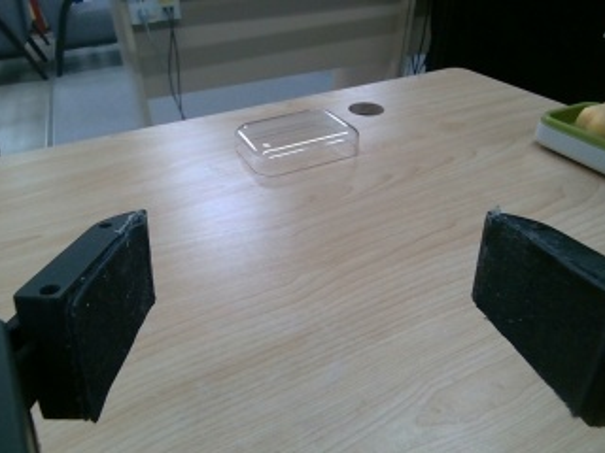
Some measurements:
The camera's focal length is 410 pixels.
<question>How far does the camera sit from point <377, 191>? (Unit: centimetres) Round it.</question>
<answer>Depth: 44 centimetres.</answer>
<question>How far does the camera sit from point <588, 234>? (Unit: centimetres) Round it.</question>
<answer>Depth: 38 centimetres.</answer>
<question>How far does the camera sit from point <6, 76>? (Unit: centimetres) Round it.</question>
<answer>Depth: 261 centimetres.</answer>
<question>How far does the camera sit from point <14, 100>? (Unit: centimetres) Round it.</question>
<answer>Depth: 226 centimetres.</answer>
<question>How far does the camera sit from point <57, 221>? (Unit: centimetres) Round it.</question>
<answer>Depth: 40 centimetres.</answer>
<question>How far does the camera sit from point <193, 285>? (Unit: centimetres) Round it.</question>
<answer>Depth: 33 centimetres.</answer>
